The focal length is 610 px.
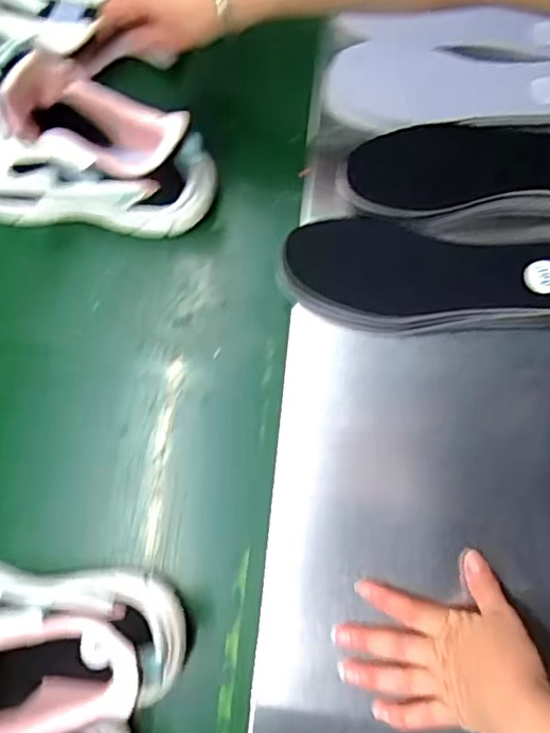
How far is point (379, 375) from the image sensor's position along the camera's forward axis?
0.506m

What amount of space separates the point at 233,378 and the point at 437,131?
0.280 meters

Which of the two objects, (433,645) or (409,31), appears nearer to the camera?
(433,645)

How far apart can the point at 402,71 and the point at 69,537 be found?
19.81 inches

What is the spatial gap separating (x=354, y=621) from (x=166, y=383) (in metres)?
0.239

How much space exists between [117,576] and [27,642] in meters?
0.094

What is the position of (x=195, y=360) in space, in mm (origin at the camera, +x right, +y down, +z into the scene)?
(-70, -6, 532)

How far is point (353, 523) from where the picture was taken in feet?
1.646

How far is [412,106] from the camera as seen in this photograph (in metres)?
0.560

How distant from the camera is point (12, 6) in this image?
1.731ft

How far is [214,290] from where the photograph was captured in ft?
1.789

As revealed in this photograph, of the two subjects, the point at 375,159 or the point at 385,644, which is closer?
the point at 385,644

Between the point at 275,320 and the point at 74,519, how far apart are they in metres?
0.236

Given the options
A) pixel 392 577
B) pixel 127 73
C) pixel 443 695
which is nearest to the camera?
pixel 443 695

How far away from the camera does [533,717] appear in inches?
14.36

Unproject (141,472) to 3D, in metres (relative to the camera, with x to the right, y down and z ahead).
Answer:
(-0.112, 0.087, 0.516)

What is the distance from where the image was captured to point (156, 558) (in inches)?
19.80

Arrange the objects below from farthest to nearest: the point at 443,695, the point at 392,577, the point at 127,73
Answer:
the point at 127,73
the point at 392,577
the point at 443,695

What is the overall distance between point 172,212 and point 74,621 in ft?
1.072

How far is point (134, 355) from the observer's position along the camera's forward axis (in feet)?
1.759

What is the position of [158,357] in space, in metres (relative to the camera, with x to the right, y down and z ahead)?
(-0.102, -0.009, 0.534)

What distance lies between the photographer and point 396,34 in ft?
1.739

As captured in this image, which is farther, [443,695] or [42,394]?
[42,394]
